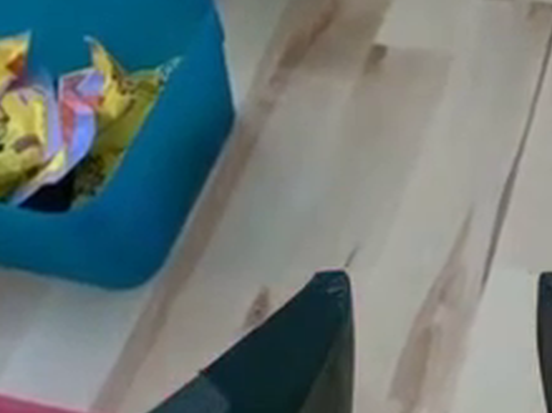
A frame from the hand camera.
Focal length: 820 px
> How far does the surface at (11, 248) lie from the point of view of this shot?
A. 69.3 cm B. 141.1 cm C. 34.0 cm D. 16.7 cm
C. 34.0 cm
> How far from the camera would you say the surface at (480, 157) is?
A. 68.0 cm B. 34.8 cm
B. 34.8 cm
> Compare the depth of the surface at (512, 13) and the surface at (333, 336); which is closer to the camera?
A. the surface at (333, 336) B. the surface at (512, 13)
A. the surface at (333, 336)
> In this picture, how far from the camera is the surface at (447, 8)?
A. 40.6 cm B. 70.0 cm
A. 40.6 cm
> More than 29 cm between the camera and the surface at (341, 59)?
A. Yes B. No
A. Yes
